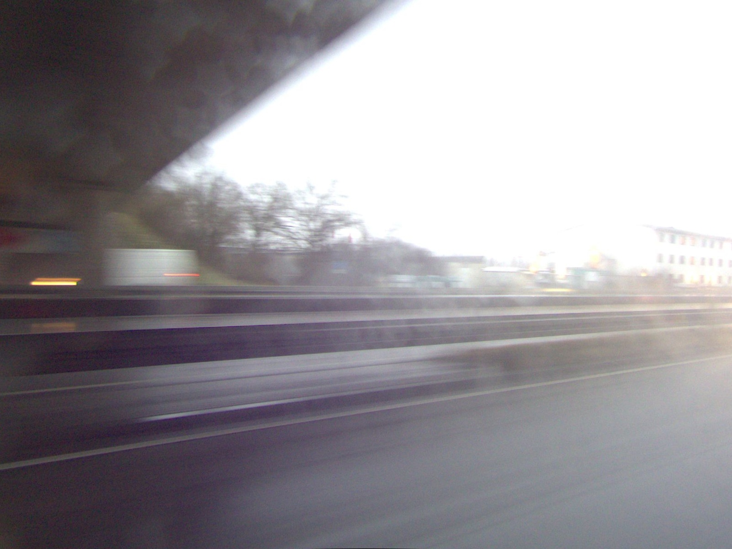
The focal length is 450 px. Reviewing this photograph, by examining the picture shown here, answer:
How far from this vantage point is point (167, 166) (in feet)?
65.5

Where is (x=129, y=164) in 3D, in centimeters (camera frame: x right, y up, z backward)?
(-773, 344, -1478)

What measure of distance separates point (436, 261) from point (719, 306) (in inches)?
1133

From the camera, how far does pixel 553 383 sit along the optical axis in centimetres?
689

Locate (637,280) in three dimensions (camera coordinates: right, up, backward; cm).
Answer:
(3237, -73, -5346)

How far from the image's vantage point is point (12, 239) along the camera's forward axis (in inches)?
1120

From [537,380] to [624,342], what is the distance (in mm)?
4768

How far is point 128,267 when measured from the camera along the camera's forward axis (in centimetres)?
2285

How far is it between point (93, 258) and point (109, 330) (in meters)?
13.2

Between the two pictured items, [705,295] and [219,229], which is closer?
[705,295]

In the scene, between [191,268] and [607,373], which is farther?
[191,268]

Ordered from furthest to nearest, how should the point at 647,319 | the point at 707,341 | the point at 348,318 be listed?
the point at 707,341
the point at 647,319
the point at 348,318

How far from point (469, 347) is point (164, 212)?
111 feet

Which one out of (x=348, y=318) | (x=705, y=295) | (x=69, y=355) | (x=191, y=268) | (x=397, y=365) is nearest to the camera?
(x=69, y=355)

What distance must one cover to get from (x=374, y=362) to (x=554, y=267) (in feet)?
253

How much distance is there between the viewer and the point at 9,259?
26.8m

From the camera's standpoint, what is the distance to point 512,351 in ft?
29.3

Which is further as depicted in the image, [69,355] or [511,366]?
[511,366]

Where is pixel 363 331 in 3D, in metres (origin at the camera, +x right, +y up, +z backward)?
(-0.03, -0.79, -6.46)

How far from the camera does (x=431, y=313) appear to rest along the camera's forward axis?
759 cm

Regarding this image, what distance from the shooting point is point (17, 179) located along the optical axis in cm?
2225

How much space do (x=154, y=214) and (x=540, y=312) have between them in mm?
35096

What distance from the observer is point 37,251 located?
28635 mm
